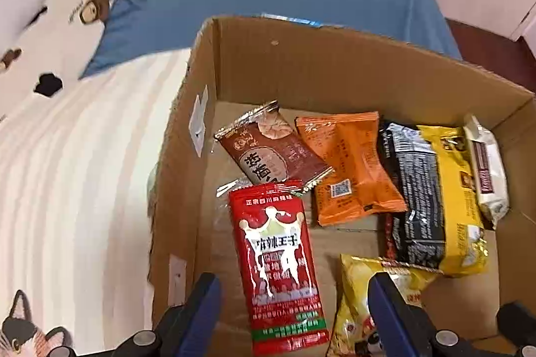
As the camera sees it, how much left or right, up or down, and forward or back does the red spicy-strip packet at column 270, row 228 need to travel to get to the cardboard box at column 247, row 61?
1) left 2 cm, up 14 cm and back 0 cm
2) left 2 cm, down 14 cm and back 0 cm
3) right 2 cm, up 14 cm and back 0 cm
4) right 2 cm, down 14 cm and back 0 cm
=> 1
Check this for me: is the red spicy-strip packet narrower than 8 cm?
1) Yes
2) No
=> 1
